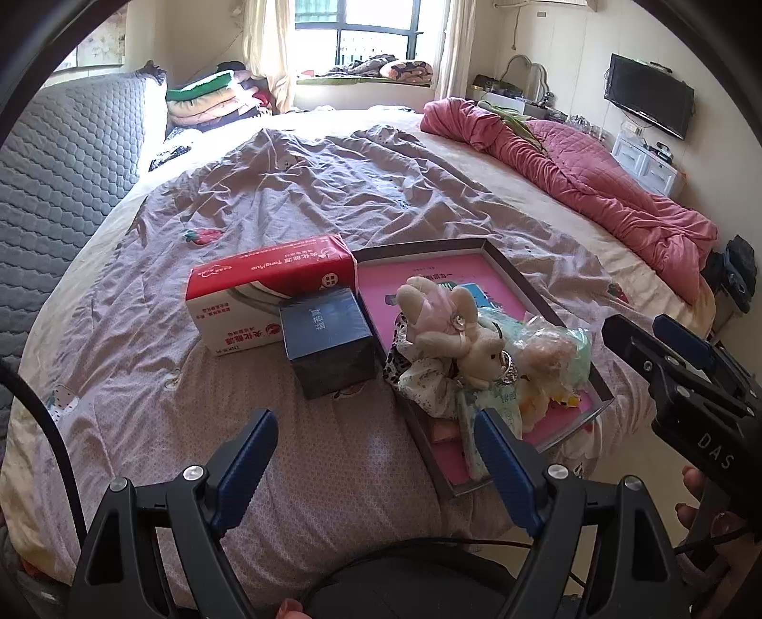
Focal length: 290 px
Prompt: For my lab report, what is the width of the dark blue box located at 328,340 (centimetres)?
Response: 7.3 centimetres.

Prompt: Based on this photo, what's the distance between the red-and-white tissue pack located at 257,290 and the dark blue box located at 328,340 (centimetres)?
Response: 8.9 centimetres.

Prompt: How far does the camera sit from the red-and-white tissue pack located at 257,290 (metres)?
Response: 0.260 metres.

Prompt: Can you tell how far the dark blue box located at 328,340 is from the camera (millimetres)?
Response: 242 millimetres.

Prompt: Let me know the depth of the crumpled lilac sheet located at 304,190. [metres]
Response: 0.545 metres.

